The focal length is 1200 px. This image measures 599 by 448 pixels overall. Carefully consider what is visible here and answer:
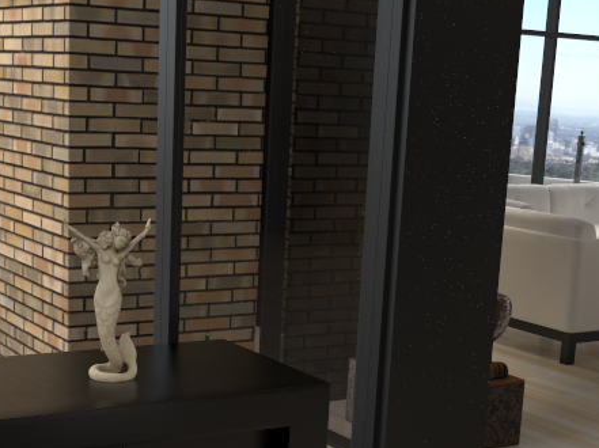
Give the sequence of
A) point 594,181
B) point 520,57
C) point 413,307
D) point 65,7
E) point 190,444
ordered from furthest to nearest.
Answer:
point 594,181 → point 520,57 → point 413,307 → point 65,7 → point 190,444

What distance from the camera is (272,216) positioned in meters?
4.10

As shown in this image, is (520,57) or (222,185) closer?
(222,185)

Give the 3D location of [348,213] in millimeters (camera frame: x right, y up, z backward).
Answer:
(172, 33, -4266)

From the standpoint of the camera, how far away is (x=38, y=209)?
12.0ft

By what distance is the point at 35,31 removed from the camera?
3587 millimetres

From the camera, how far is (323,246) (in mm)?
4225

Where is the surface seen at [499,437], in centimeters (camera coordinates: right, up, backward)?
(90, -96, -531)

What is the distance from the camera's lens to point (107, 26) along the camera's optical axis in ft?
12.2

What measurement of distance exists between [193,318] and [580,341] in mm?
3761

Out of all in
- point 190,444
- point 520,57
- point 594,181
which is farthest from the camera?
point 594,181

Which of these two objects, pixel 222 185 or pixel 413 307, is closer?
pixel 222 185

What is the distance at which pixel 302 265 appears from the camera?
419cm

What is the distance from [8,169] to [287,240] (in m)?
1.01

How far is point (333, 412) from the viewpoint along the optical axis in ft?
14.2

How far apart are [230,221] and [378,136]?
65cm

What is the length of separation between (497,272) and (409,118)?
0.73 m

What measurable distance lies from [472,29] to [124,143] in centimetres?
134

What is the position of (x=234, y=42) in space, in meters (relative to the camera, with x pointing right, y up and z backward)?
(-0.21, 0.57, -3.94)

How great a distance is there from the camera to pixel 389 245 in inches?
170

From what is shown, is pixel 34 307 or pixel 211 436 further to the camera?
pixel 34 307

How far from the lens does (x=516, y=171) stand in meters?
10.0

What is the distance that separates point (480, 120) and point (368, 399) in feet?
3.58
